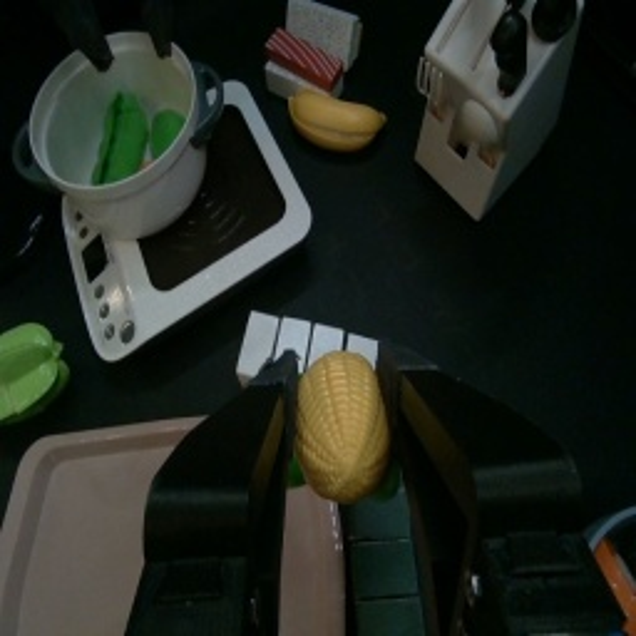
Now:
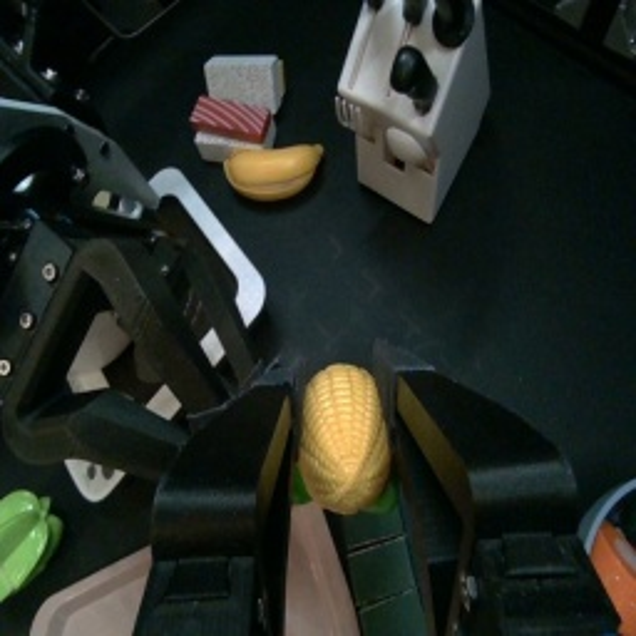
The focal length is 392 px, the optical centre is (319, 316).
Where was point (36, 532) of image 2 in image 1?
[45, 368]
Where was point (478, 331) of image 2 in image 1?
[507, 335]
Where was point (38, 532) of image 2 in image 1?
[47, 370]
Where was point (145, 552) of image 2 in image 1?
[146, 426]
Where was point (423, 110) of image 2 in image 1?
[506, 92]
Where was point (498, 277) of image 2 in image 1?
[534, 292]
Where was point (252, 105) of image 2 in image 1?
[327, 53]
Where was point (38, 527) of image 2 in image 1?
[48, 365]
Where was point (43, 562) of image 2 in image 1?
[45, 402]
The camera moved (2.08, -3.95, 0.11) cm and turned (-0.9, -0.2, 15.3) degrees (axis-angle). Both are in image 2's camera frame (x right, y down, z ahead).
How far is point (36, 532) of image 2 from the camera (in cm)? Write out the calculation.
In image 1: (45, 368)
Lens distortion: small, but non-square pixels can throw off triangulation
Estimated depth ≈ 25.7 cm
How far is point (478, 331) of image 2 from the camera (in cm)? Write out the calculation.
In image 1: (507, 335)
Lens distortion: small
Corrected for the turn = (507, 335) rotated by (0.9, 0.2, -15.3) degrees = (506, 278)
Disparity in y = 278 - 331 = -53 px
Pixels from centre = 278 - 316 = -38 px
Depth = (focal length · move down - pixels from centre · move ahead) / disparity = (392 · (-3.95) - (-38) · 0.11) / (-53) = (-1548.4 - (-4.18)) / (-53) = -1544.22 / (-53) = 29.1 cm
